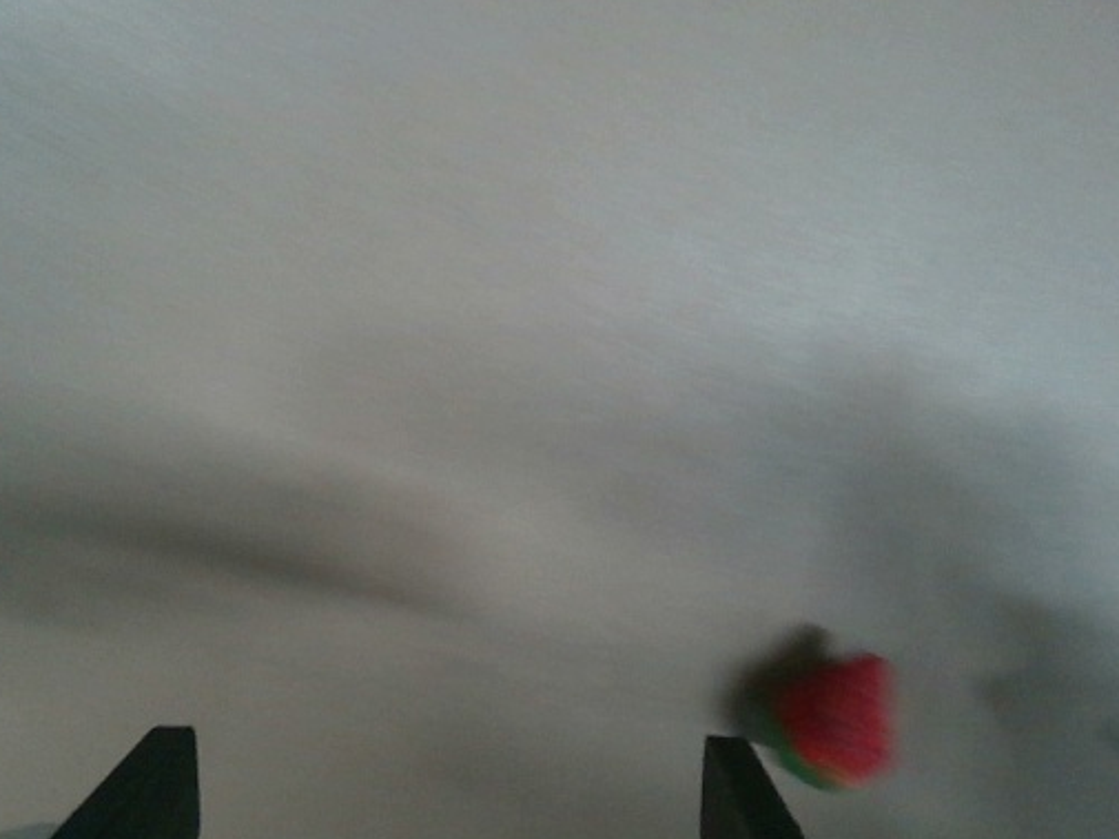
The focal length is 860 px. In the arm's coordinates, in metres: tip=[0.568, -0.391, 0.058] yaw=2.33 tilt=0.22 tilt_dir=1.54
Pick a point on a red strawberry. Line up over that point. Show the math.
Red strawberry: at (836, 709)
Going straight down, the gripper lands at: (427, 641)
Gap right in the picture ≈ 0.110 m
Gap up in the picture ≈ -0.025 m
Picture right, in the arm's axes = (cos(yaw), sin(yaw)) = (cos(2.33), sin(2.33)) = (-0.688, 0.725)
Picture up, in the arm's axes = (-sin(yaw), cos(yaw)) = (-0.725, -0.688)
Move = gap right × picture right + gap up × picture up = 0.110 × (-0.688, 0.725) + (-0.025) × (-0.725, -0.688) = (-0.058, 0.097) m
Goal = tip + move = (0.568, -0.391) + (-0.058, 0.097) = (0.510, -0.294) m
Length of the move = √((-0.058)² + 0.097²) = 0.113 m
Lined up before the move (within 0.02 m)? 0.113 ≥ 0.02, so no
